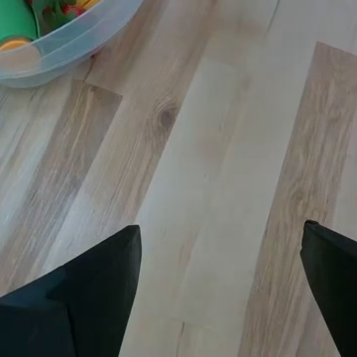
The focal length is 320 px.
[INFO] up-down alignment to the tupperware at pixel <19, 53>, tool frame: up by 0.063 m
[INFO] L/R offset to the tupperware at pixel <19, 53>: left by 0.115 m
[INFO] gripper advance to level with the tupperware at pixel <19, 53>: 0.114 m
